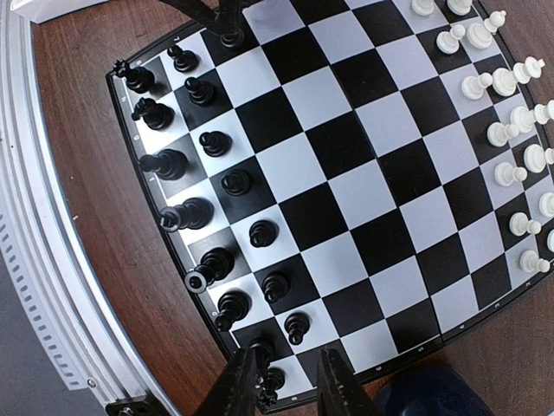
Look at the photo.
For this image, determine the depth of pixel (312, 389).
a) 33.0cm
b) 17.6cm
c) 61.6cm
b) 17.6cm
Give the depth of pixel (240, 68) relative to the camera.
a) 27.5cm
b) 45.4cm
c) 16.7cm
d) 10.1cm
c) 16.7cm
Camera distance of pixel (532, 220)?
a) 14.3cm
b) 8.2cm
a) 14.3cm
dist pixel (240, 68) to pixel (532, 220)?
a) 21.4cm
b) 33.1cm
a) 21.4cm
